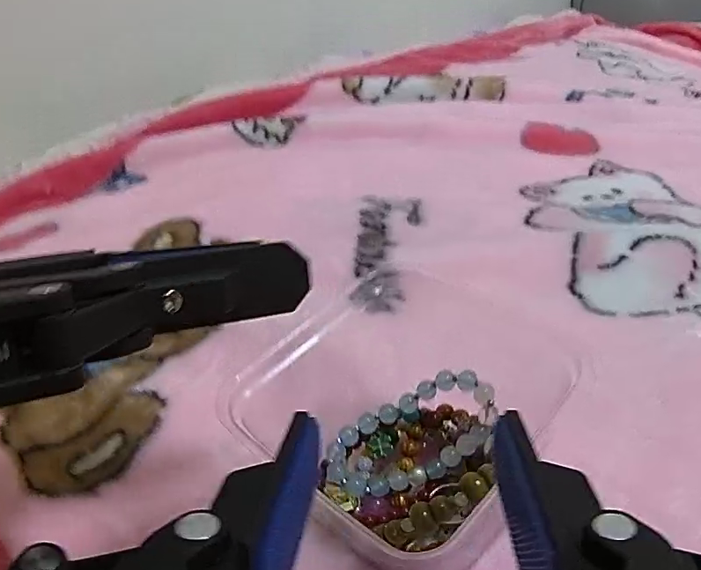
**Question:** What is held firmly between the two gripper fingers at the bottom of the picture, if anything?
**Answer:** Nothing appears to be gripped

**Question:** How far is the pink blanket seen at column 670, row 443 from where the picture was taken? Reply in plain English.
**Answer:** 21 centimetres.

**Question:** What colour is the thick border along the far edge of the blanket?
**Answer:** Red or dark pink

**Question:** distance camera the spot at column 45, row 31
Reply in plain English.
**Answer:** 70 centimetres or so.

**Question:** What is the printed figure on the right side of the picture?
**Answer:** It is a white cartoon animal that looks like a cat or a bunny.

